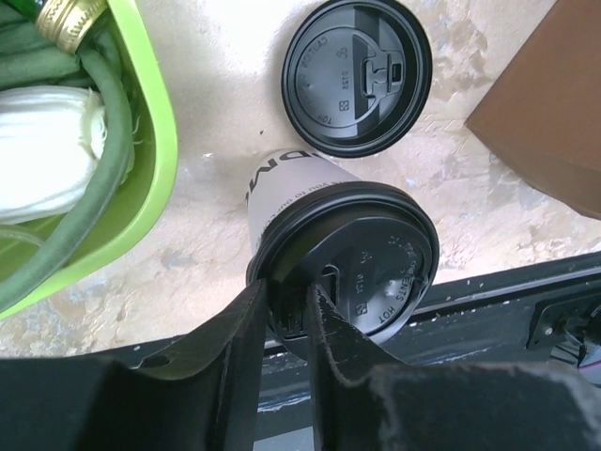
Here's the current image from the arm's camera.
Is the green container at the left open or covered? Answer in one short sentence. The green container is open.
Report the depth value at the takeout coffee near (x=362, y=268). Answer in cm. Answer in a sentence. From where the picture was taken, the takeout coffee near (x=362, y=268) is about 15.0 centimeters away.
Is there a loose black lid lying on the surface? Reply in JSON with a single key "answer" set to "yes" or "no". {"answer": "yes"}
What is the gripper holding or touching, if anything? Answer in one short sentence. The gripper is at the black lid of a white paper cup.
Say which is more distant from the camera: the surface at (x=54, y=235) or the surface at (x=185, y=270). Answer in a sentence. For the surface at (x=54, y=235) versus the surface at (x=185, y=270), the deeper object is the surface at (x=185, y=270).
